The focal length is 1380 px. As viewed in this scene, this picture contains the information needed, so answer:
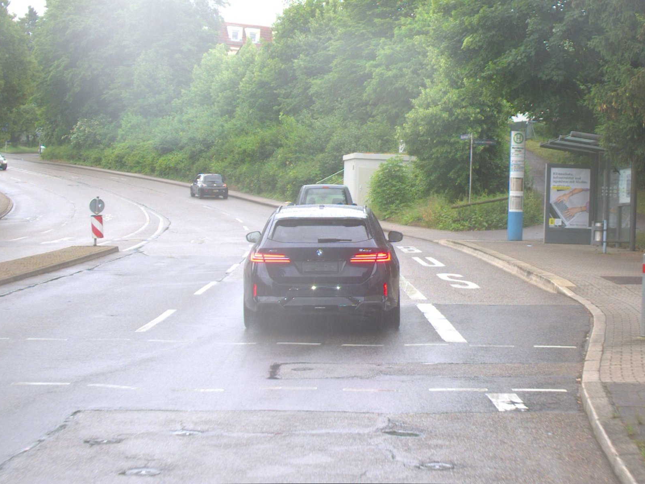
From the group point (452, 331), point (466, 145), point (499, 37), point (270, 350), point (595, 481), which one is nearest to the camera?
point (595, 481)

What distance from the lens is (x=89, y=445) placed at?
363 inches

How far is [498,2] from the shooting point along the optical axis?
43.6 metres

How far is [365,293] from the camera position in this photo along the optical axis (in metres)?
15.5

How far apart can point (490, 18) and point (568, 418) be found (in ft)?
99.2

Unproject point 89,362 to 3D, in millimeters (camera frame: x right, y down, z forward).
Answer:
(-2335, 1205, 13878)

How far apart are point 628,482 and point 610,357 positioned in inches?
260

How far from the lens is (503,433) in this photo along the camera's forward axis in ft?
32.4

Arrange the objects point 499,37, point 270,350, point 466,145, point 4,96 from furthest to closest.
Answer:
point 4,96, point 466,145, point 499,37, point 270,350

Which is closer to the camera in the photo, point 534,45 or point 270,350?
point 270,350

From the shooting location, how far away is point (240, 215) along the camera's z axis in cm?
1543

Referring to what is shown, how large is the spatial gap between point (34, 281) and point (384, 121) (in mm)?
52678

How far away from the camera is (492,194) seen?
56268mm

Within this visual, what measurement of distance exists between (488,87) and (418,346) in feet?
102

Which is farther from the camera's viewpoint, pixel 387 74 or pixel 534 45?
pixel 387 74

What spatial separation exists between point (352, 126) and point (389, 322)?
62105 millimetres

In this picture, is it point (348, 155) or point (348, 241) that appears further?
point (348, 155)

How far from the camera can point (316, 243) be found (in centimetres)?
1553

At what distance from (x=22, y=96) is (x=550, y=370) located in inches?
2101

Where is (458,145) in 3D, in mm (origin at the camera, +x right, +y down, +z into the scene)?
(5299, -3755, 53992)

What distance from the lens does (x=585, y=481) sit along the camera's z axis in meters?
8.06

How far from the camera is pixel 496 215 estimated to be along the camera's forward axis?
1995 inches

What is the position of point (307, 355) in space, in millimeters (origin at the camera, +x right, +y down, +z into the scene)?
(-163, 1242, 15211)
